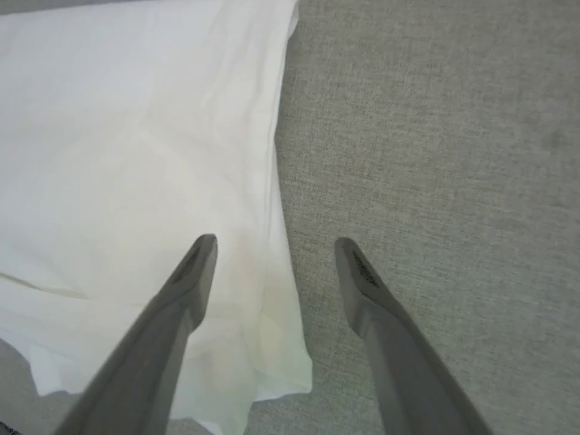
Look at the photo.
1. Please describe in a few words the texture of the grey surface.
Fine woven fabric texture
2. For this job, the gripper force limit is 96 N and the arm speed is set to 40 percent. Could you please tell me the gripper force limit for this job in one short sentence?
The gripper force limit is 96 N.
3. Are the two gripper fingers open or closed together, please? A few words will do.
Open, with a gap
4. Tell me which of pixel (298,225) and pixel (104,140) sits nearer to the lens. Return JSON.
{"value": "pixel (298,225)"}
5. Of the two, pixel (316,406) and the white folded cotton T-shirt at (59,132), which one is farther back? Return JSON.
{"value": "white folded cotton T-shirt at (59,132)"}
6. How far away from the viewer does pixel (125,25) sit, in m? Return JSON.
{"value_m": 0.155}
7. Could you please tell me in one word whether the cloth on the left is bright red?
No
